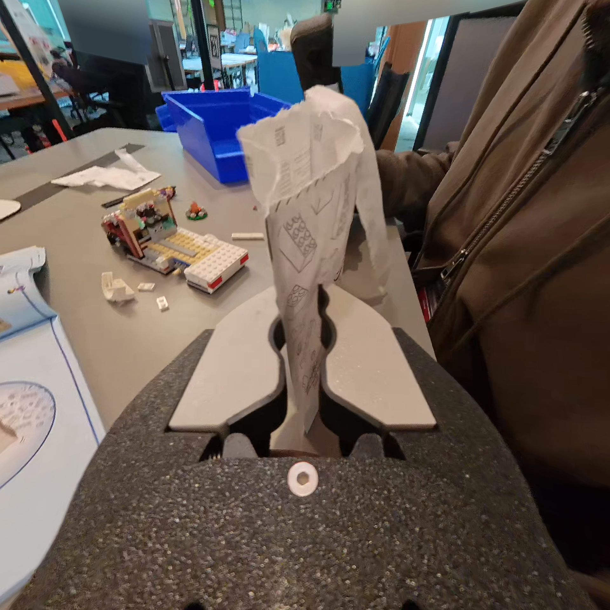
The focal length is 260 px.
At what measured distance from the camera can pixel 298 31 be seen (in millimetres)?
245

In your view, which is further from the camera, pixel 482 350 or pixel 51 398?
pixel 482 350

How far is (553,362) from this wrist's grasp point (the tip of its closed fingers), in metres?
0.191

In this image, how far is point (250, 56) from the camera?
4626mm

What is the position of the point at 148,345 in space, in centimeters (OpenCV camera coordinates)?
(-14.2, 3.7, 23.3)

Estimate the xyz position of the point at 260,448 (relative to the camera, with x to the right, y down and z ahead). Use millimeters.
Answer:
(-31, 98, 175)

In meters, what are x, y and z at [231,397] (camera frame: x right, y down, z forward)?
(-0.020, 0.025, 0.069)

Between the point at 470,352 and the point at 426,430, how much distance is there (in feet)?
0.768

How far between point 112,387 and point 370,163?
24.7cm

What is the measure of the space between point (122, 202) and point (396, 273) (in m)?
0.340

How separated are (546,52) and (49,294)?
1.663 ft

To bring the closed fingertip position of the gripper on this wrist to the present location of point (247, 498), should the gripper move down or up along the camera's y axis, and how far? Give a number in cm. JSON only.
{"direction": "down", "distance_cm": 4.5}

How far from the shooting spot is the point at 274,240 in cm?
8.6

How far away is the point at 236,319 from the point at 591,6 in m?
0.279

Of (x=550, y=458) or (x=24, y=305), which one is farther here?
(x=24, y=305)

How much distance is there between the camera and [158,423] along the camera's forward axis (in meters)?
0.063

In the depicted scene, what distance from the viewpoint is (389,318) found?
0.269 meters

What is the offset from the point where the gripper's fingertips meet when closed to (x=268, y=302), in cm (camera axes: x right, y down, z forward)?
(-1.5, 0.9, -3.5)

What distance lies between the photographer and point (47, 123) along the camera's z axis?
1.760 m

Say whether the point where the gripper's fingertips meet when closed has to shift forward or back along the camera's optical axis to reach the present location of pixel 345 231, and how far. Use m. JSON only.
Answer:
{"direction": "back", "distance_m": 0.021}

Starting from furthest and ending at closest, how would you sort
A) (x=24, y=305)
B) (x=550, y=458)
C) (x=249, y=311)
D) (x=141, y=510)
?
(x=24, y=305) → (x=550, y=458) → (x=249, y=311) → (x=141, y=510)

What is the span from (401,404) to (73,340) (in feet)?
0.944

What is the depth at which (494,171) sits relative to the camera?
24.8 centimetres

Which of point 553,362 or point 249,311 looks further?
point 553,362

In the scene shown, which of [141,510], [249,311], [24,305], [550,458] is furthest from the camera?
[24,305]

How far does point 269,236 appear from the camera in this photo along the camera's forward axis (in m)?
0.084

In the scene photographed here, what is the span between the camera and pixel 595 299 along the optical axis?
0.535ft
